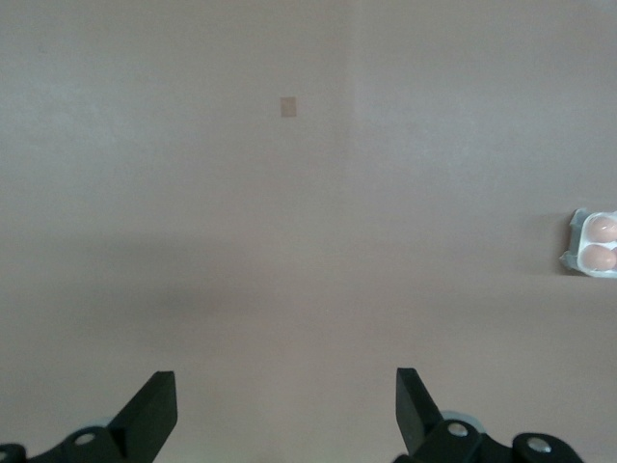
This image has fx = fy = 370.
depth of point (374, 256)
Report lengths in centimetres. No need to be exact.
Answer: 61 cm
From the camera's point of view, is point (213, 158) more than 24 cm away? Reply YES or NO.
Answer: YES
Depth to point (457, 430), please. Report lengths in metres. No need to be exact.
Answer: 0.11 m
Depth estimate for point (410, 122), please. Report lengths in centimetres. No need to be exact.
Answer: 58 cm
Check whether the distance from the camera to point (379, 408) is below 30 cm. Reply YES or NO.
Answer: NO
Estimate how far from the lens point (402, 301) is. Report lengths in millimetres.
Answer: 627 mm
